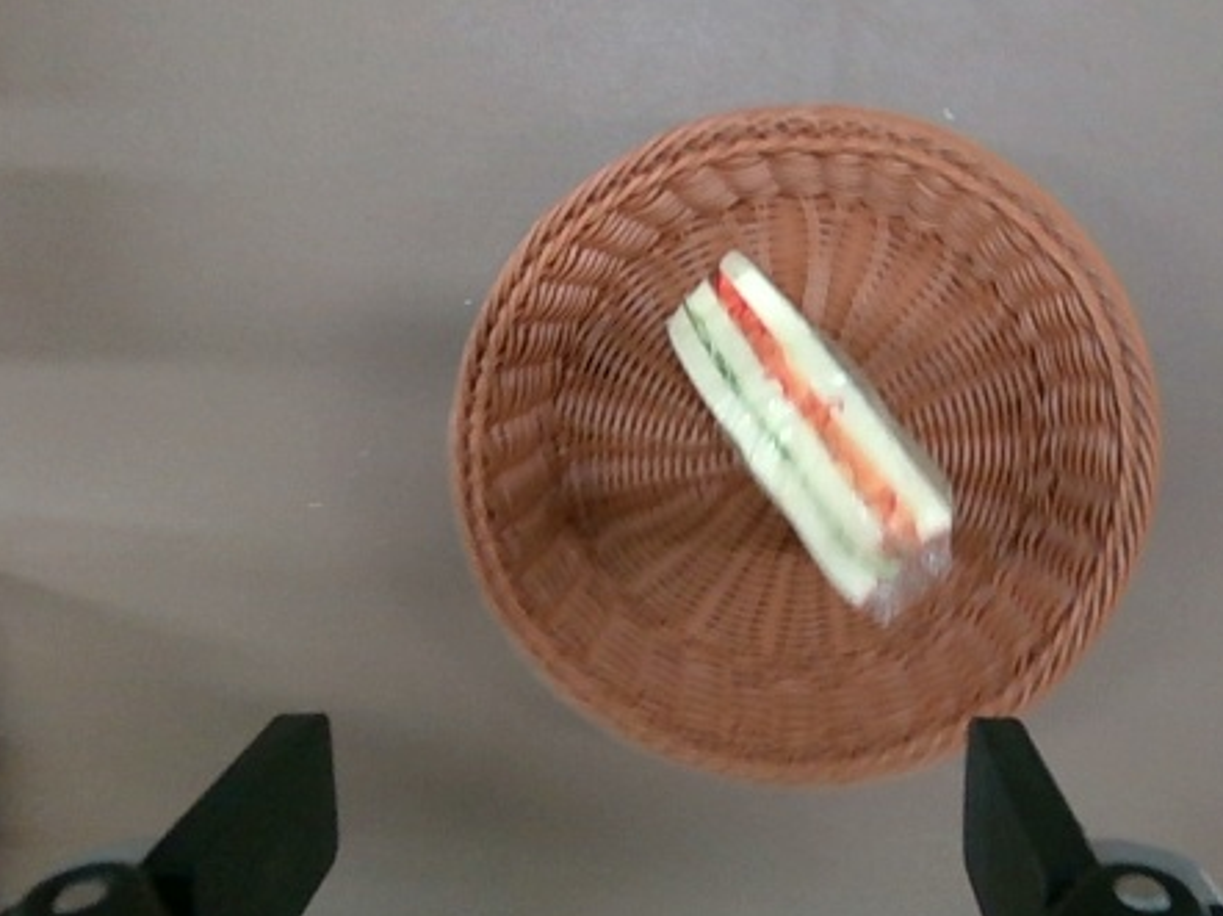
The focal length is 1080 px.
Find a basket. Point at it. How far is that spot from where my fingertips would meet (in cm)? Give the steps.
Where the fingertips would meet: pixel (658, 731), depth ~ 16.3 cm
Basket: pixel (635, 560), depth ~ 50.1 cm
Ahead = object depth - fingertip depth = 50.1 - 16.3 = 33.8 cm
Right of the fingertips ~ -3.6 cm
Down from the fingertips ~ 2.8 cm
Distance = sqrt(ahead**2 + right**2 + down**2) = sqrt(33.8**2 + (-3.6)**2 + 2.8**2) = 34.1 cm
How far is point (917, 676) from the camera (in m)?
0.495
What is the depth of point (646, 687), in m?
0.486
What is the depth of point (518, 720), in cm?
53.4
